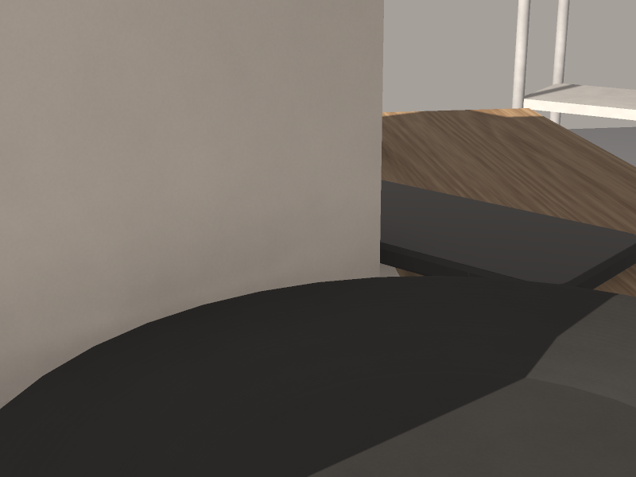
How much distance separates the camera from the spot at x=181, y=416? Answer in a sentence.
The spot at x=181, y=416 sits about 22.6 centimeters away.

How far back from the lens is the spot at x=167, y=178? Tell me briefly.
Roughly 26.5 centimeters from the viewpoint.

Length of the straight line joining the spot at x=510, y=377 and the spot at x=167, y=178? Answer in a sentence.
That's roughly 11.0 centimeters.

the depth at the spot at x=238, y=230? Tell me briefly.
Depth: 28.6 centimeters.

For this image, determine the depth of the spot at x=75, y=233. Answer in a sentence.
I'd estimate 25.1 centimeters.

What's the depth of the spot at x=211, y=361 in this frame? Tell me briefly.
Approximately 24.9 centimeters.

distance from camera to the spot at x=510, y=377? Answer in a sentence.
The spot at x=510, y=377 sits about 25.3 centimeters away.

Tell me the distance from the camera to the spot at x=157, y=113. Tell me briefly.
Somewhere near 25.8 centimeters.

